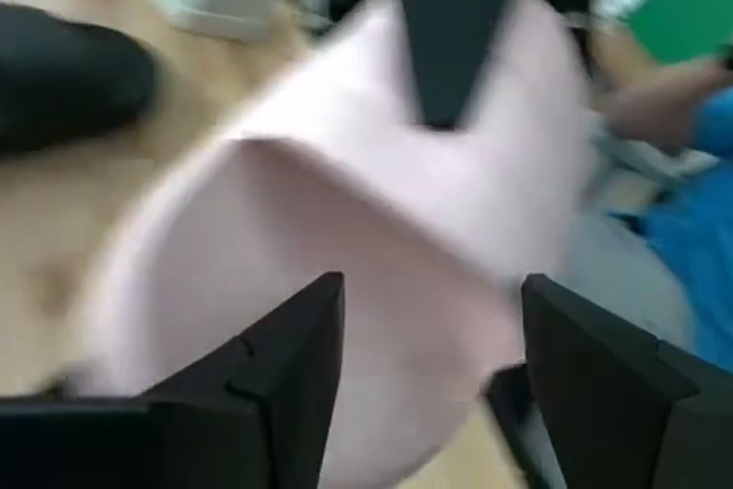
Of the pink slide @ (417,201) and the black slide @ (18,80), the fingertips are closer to the pink slide.
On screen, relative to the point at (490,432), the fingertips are higher.
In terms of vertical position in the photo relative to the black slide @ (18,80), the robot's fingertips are further down.
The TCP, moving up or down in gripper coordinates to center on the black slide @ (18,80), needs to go 2.7 cm up.
